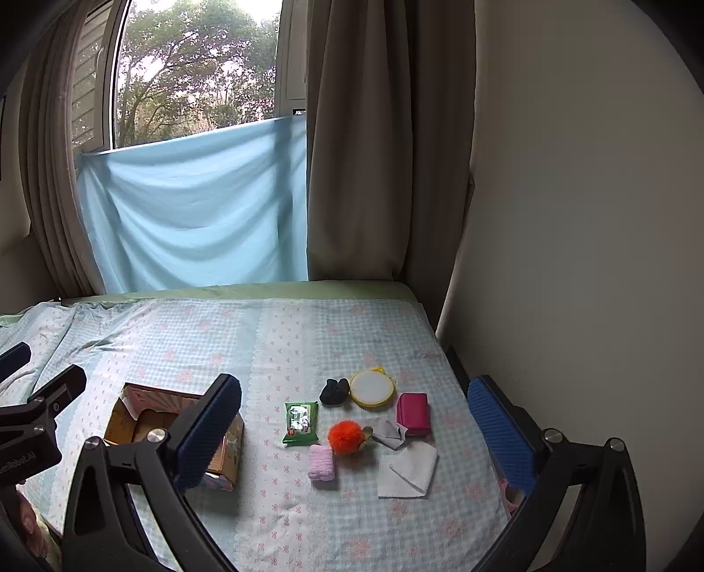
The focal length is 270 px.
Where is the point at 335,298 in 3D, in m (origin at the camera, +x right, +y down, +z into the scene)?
(-0.059, -0.013, 0.951)

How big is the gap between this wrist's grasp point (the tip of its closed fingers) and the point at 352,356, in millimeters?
622

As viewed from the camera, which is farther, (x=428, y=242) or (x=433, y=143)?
(x=428, y=242)

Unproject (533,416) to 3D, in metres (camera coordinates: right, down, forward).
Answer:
(0.475, 0.300, 0.543)

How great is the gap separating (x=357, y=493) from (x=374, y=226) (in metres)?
0.798

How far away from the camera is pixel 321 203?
0.875 m

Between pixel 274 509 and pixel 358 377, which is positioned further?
pixel 358 377

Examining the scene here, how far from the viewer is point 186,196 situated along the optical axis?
3.125 feet

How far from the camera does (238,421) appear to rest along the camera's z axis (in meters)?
0.513

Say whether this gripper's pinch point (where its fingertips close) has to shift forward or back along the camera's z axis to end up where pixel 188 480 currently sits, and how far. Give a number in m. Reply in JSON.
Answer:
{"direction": "back", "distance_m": 0.068}

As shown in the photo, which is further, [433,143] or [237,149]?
[237,149]

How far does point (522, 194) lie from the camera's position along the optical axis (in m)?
0.572

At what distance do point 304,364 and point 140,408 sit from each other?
481 millimetres

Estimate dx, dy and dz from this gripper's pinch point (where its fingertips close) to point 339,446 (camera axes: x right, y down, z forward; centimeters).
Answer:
(-2.6, 24.9, 34.9)

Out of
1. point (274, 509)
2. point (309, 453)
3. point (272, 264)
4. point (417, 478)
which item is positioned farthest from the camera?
point (272, 264)

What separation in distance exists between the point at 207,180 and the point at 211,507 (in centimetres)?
113.3

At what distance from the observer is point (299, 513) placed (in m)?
0.392

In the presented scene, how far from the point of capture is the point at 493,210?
709 mm

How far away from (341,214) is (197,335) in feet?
2.068

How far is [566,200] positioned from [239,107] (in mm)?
1159

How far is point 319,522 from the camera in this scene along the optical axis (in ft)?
1.248

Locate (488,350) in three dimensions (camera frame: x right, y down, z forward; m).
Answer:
(0.436, 0.154, 0.780)

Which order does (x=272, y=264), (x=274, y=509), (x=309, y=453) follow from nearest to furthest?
(x=274, y=509) < (x=309, y=453) < (x=272, y=264)

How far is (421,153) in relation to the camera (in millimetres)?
784

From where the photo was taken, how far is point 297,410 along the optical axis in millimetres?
568

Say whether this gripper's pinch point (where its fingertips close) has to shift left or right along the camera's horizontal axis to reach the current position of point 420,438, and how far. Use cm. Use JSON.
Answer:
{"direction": "right", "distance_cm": 15.2}

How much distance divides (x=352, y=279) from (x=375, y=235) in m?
0.216
